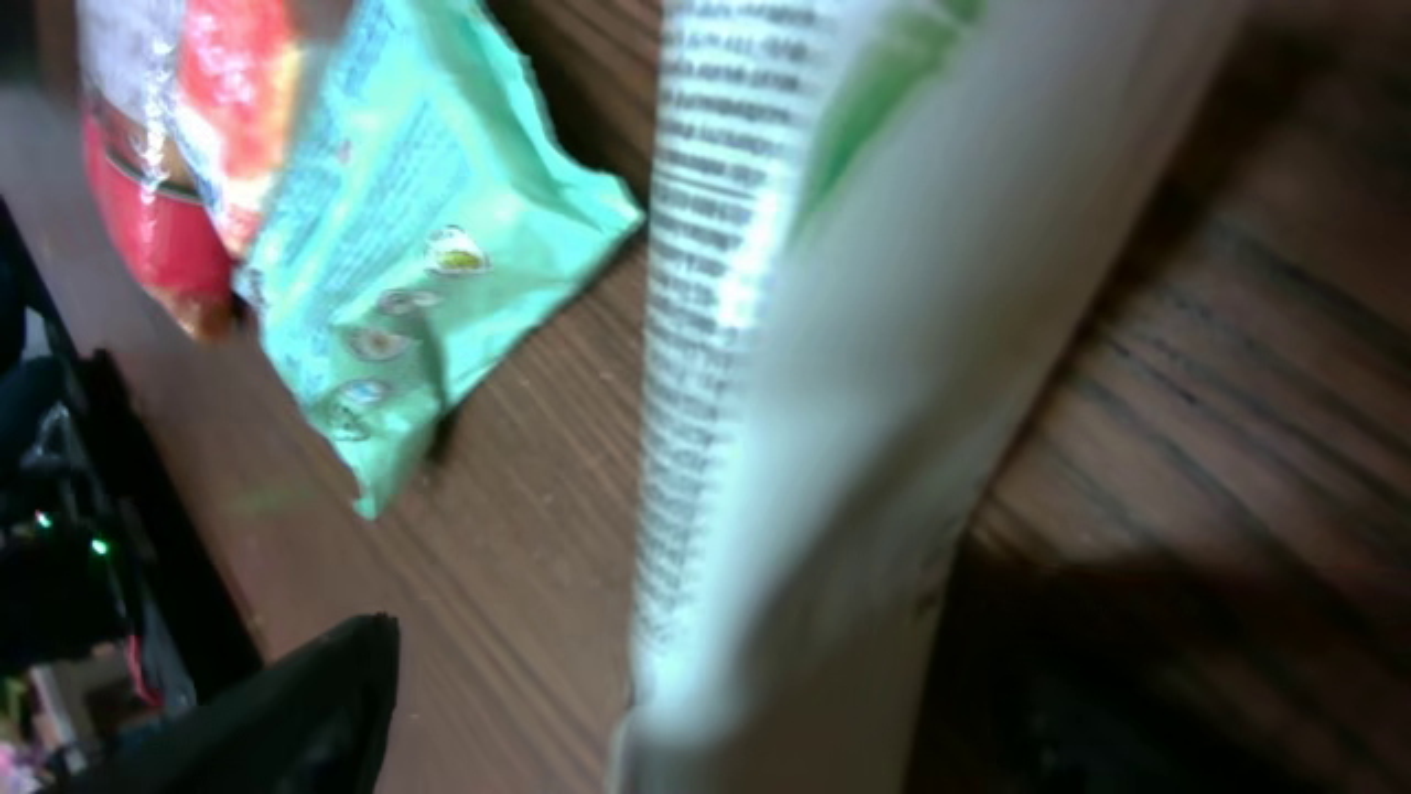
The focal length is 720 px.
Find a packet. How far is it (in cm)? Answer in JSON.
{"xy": [444, 228], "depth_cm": 12.8}
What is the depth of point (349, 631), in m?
0.09
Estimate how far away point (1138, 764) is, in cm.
6.5
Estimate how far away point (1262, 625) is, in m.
0.08
